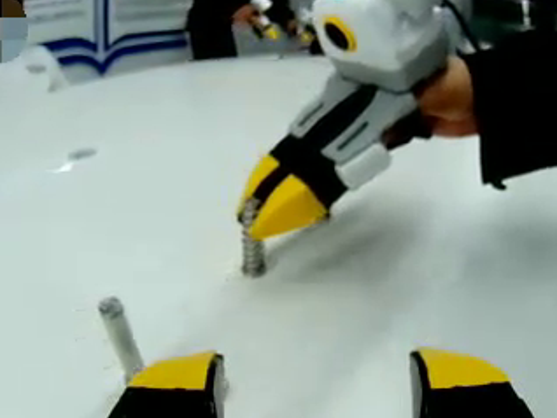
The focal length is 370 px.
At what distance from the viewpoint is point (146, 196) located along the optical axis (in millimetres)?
353

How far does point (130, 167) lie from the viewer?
417mm

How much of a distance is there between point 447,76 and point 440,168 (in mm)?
249

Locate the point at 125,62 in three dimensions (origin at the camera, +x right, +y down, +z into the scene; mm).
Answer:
(-1013, -928, 2134)

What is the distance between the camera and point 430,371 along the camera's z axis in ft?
0.291

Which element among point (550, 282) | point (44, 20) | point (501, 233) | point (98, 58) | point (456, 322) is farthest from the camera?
point (98, 58)

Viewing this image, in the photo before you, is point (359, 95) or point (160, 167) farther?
point (160, 167)

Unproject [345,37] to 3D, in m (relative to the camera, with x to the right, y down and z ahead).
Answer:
(0.039, -0.101, 0.201)

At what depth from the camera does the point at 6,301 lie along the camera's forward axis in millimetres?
211

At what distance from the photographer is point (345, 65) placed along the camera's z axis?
0.761ft

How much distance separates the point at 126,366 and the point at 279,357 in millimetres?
83

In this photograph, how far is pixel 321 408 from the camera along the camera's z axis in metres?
0.168

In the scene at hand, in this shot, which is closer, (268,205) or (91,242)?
(268,205)

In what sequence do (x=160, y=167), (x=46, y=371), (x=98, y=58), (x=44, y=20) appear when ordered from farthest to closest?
(x=98, y=58) → (x=44, y=20) → (x=160, y=167) → (x=46, y=371)

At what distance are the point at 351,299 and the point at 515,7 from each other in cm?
478.8

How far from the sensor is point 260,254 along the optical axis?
25.4 centimetres

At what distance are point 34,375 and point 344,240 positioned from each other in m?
0.248

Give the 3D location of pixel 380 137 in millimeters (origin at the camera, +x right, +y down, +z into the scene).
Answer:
(59, -41, 207)

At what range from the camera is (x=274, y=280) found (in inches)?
10.06

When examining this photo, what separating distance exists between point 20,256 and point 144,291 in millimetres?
128

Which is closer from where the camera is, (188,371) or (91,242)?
(188,371)

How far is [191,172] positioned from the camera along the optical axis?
408 mm

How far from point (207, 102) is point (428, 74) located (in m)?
0.553
